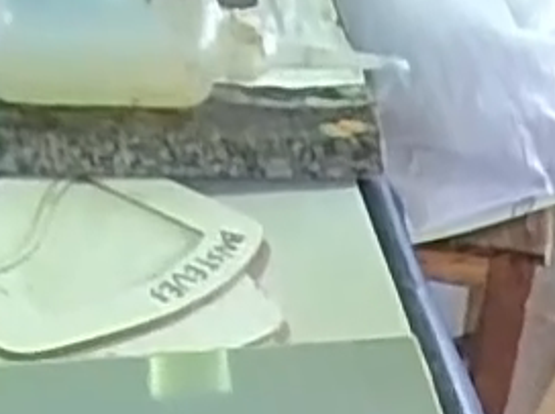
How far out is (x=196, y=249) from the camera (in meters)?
0.50

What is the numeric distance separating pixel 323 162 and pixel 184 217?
74 millimetres

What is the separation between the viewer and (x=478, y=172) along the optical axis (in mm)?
1014

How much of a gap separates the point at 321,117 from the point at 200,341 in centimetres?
15.5

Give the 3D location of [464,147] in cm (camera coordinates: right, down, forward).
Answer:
(15.0, -4.8, 99.5)

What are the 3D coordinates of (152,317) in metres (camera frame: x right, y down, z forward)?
(-0.046, 0.040, 0.459)

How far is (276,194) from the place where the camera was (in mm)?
572

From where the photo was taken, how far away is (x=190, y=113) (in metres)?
0.57

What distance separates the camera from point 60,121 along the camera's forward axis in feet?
1.86

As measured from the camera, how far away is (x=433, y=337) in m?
0.46

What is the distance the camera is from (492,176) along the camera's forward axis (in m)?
1.02

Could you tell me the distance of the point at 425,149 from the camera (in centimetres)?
97.9

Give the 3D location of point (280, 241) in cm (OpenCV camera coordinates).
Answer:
(0.1, 1.6, 57.6)

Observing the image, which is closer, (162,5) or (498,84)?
(162,5)

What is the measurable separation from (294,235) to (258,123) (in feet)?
0.18

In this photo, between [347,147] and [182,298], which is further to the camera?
[347,147]

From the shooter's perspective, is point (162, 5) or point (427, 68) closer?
point (162, 5)

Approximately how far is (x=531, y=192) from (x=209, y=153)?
0.53 meters

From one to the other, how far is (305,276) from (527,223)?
0.51 metres

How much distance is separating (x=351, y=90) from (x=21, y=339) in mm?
250

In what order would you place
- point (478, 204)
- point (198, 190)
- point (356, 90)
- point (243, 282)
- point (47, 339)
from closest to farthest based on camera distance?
point (47, 339) < point (243, 282) < point (198, 190) < point (356, 90) < point (478, 204)

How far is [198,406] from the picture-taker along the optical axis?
15.66 inches

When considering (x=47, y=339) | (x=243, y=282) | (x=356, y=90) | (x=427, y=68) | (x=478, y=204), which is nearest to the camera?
(x=47, y=339)
